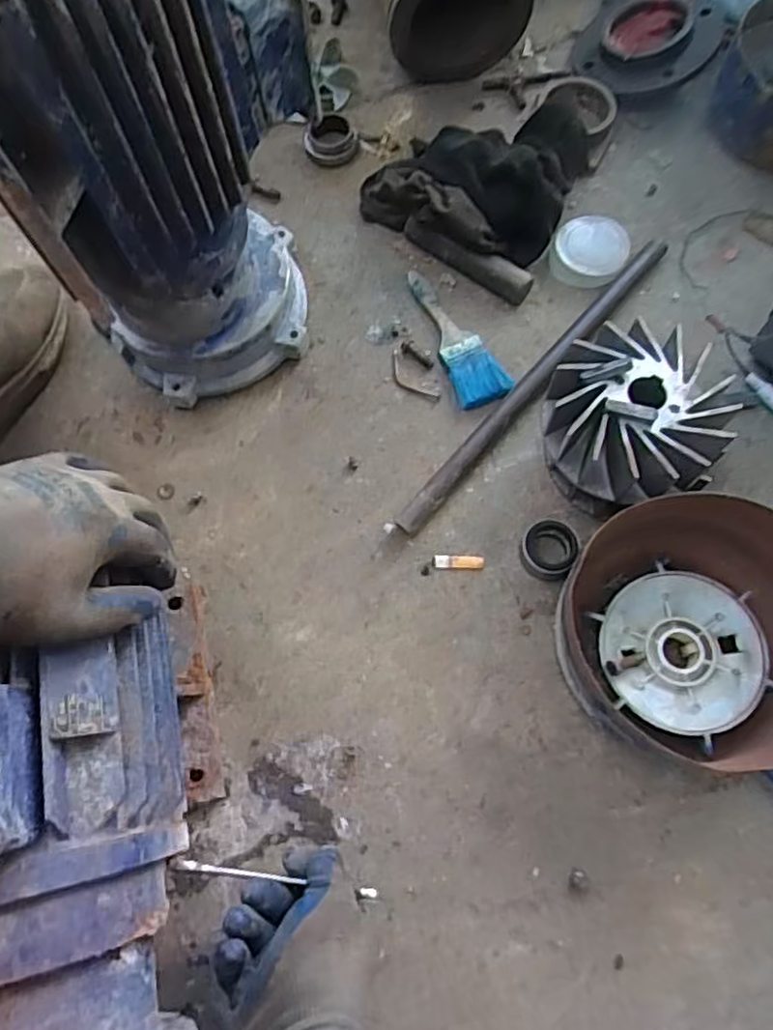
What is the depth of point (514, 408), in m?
0.607
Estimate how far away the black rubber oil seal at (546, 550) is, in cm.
55.6
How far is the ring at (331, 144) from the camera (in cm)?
71.2
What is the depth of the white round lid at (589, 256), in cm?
66.1
